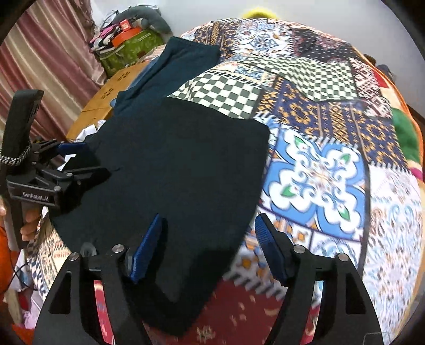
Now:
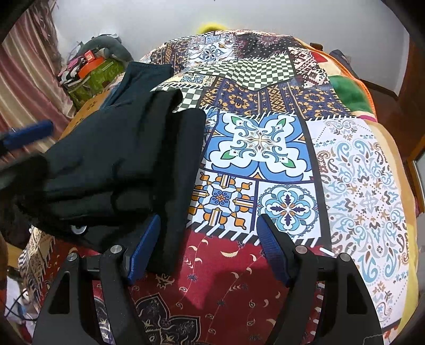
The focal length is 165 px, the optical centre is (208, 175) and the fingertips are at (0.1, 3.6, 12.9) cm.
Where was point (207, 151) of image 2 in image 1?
[266, 180]
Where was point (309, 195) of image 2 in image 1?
[353, 256]
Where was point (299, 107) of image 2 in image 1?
[362, 142]
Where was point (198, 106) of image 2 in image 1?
[255, 109]
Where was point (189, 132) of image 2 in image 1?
[251, 152]
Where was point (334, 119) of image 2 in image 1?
[394, 171]
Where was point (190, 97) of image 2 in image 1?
[245, 96]
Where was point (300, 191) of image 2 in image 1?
[347, 251]
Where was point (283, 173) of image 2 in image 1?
[337, 225]
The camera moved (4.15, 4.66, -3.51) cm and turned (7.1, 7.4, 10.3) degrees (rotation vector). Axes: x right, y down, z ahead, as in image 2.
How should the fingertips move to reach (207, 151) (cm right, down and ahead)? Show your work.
In image 1: (266, 180)
Lens distortion: small
Without the rotation = (266, 180) rotated by (-7.1, -7.4, -10.3) degrees = (245, 192)
Disparity in y = 192 - 151 = 41 px
Pixels from centre = 192 - 175 = 17 px
Depth = (focal length * move down - pixels from centre * move ahead) / disparity = (165 * 4.66 - 17 * (-3.51)) / 41 = (768.9 - (-59.67)) / 41 = 828.57 / 41 = 20.2 cm
Right of the camera = (x - centre x) * depth / focal length = (207 - 208) * 20.2 / 165 = -0.1 cm
Down from the camera = (y - centre y) * depth / focal length = (151 - 175) * 20.2 / 165 = -2.9 cm
Offset = (right, down, depth) - fingertips = (-0.1, -2.9, 20.2) - (0.1, 3.6, 12.9) = (-0.2, -6.5, 7.3) cm
Would closing now pinch that exact spot? no
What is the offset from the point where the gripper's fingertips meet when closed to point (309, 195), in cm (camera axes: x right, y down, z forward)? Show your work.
In image 1: (353, 256)
Lens distortion: too large to triangulate
Depth by eye ≈ 14.1 cm
Right of the camera ≈ 10.1 cm
Down from the camera ≈ 2.0 cm
Offset = (right, down, depth) - fingertips = (10.1, 2.0, 14.1) - (0.1, 3.6, 12.9) = (10.0, -1.6, 1.2) cm
Would closing now pinch that exact spot? no
